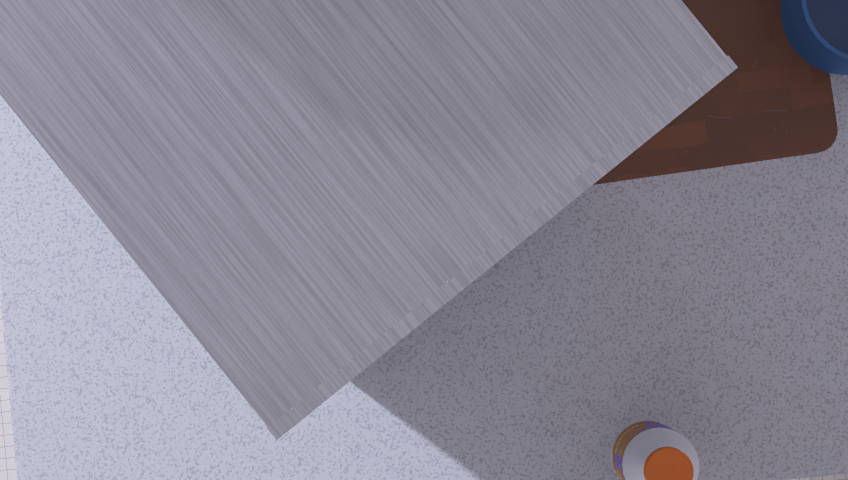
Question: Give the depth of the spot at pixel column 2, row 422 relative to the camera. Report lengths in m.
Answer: 2.37 metres.

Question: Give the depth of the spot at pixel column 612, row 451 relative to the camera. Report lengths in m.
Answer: 1.46 metres.

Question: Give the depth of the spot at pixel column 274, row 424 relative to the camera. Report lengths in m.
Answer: 0.82 metres.

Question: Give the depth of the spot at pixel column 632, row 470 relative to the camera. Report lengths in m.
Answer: 1.37 metres.

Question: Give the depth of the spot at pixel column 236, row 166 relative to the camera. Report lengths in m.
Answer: 0.82 metres.

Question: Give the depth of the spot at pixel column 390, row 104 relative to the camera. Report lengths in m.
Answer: 0.82 metres.

